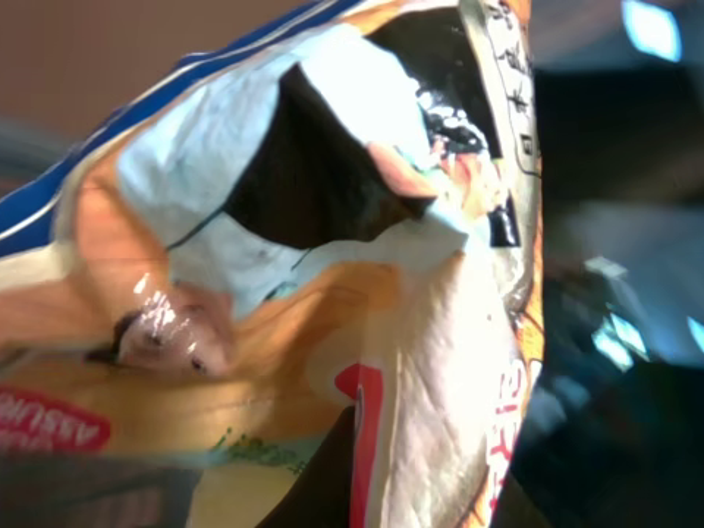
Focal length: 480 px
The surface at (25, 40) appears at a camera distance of 16.4 inches.
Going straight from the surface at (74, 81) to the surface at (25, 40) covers 2.3 inches.
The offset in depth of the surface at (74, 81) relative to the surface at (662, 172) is -4.2 inches.
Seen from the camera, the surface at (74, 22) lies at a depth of 16.2 inches.
